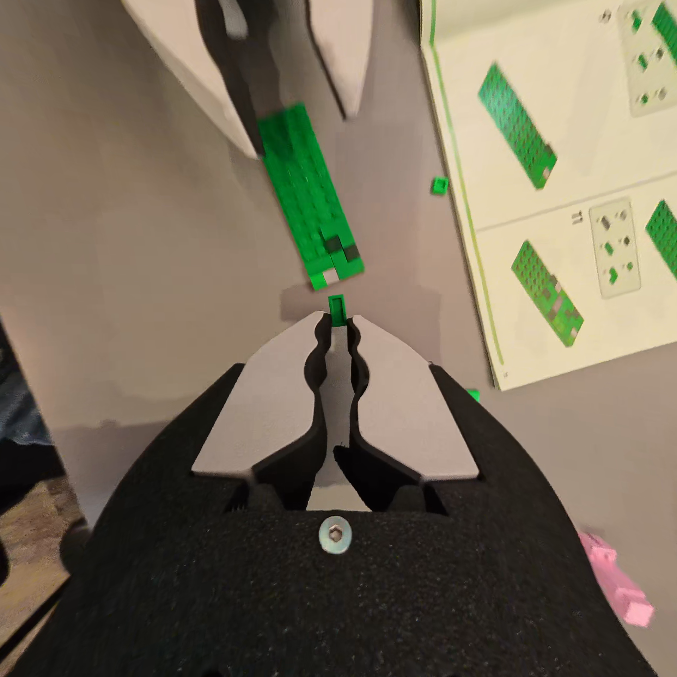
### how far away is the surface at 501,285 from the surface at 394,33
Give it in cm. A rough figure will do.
About 15 cm, straight-line.

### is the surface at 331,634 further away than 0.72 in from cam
yes

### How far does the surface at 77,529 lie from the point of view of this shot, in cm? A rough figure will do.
92 cm, roughly.

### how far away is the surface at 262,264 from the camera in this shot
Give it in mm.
Roughly 170 mm.

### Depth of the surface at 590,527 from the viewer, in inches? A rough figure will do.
The depth is 8 in.

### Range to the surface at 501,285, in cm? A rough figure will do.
The camera is 17 cm from the surface at 501,285.

